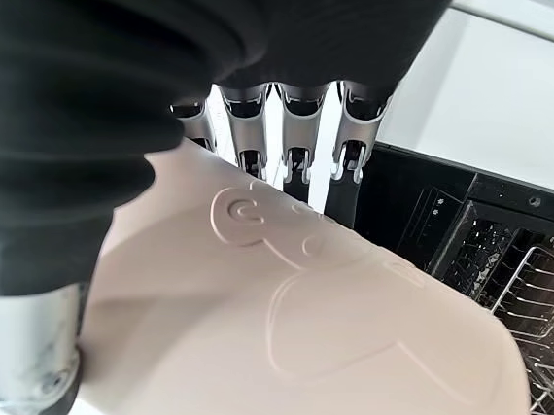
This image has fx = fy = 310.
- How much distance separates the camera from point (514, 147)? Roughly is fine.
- 0.25 m
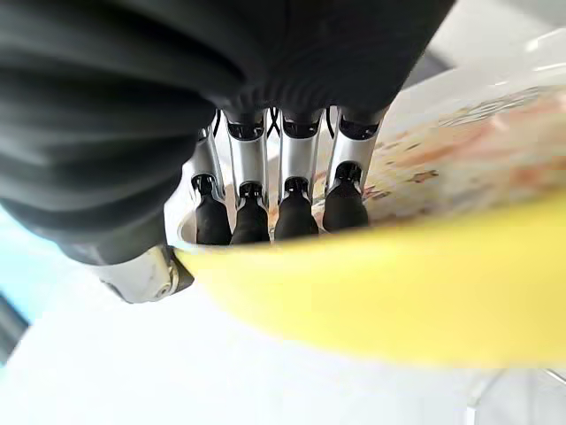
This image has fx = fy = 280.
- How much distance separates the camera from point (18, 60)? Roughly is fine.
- 0.04 m
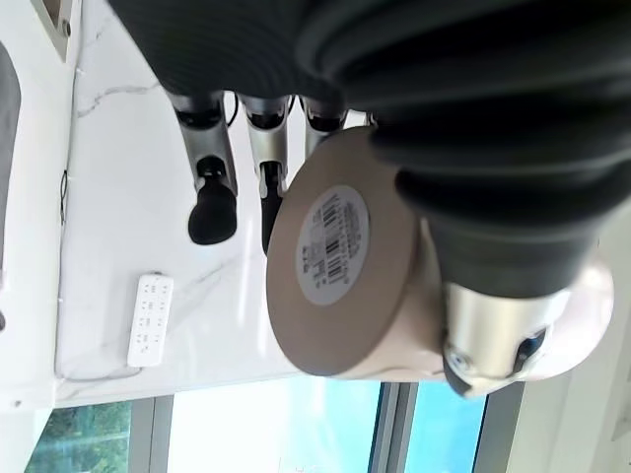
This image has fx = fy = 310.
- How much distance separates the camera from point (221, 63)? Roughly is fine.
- 0.07 m
